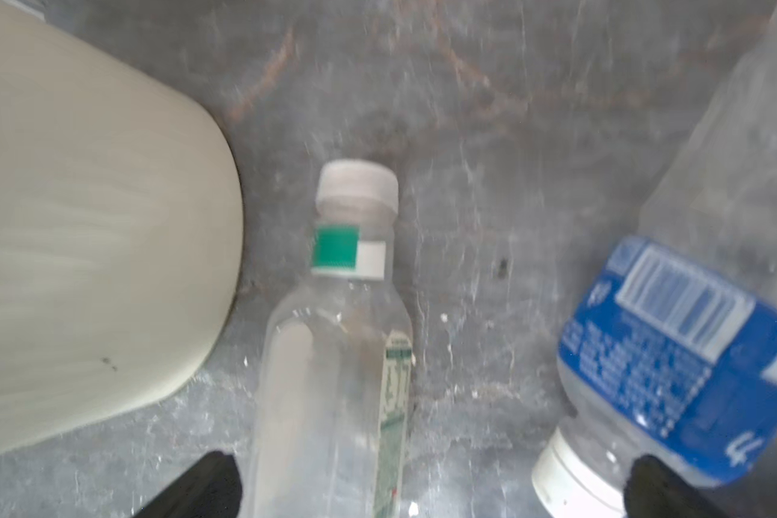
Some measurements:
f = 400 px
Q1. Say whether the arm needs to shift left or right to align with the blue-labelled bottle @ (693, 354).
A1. right

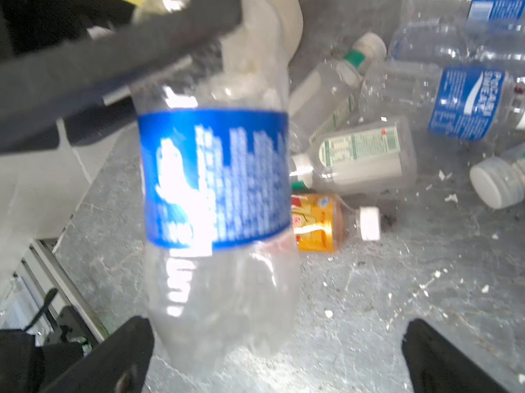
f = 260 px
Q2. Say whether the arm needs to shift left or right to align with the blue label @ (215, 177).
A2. left

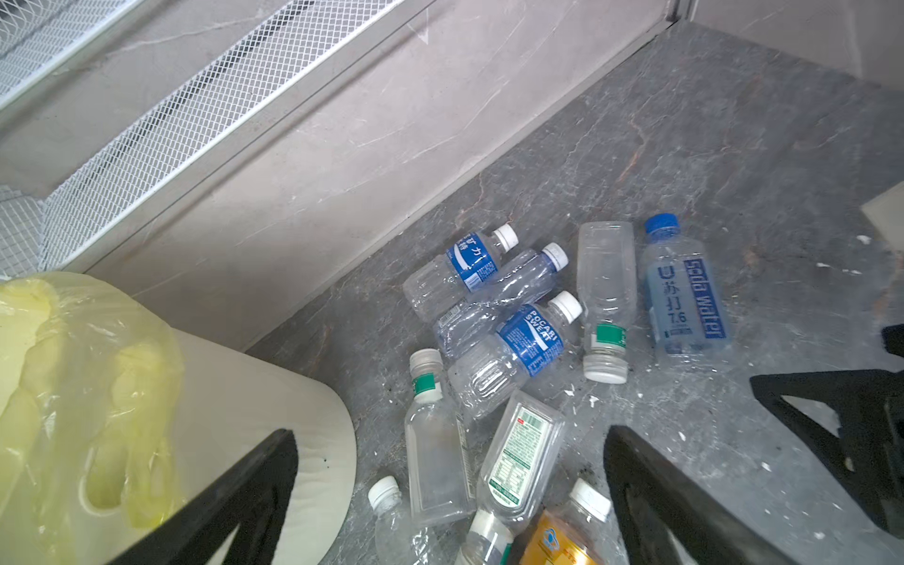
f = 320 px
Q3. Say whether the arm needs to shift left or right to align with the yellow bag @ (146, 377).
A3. left

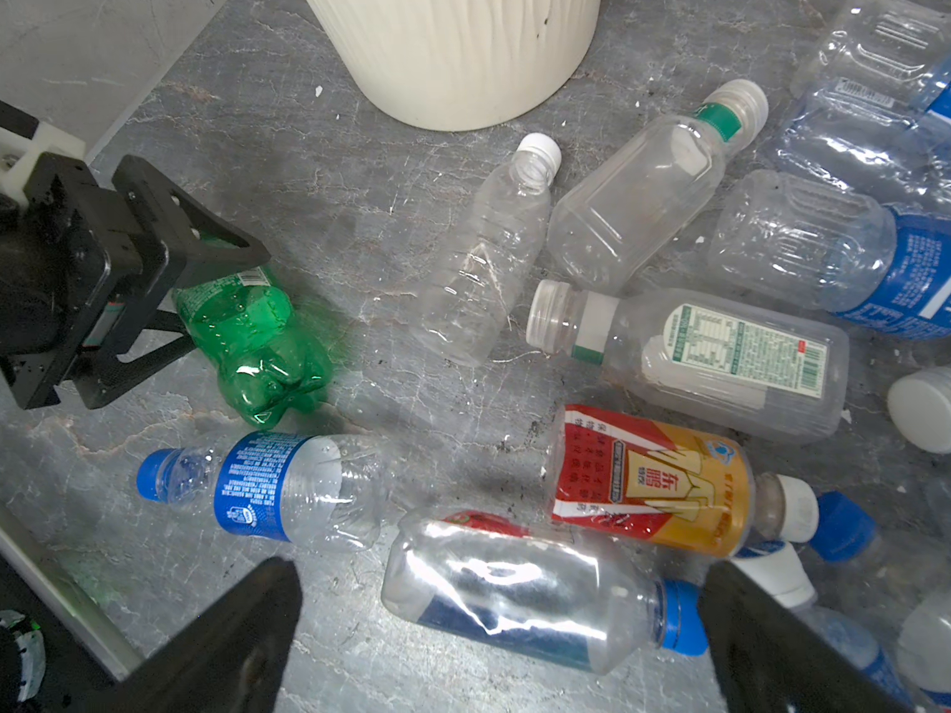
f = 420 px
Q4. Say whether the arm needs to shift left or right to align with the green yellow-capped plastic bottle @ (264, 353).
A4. left

